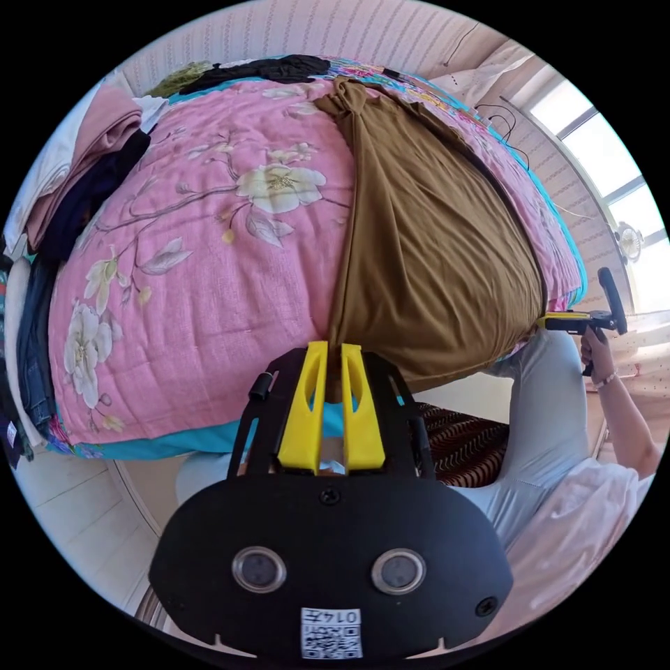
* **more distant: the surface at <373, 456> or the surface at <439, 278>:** The surface at <439, 278>.
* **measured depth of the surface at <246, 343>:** 143 mm.
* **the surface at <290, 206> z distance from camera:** 155 mm.
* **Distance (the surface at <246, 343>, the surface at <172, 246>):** 122 mm.
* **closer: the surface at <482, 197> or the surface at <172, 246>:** The surface at <172, 246>.
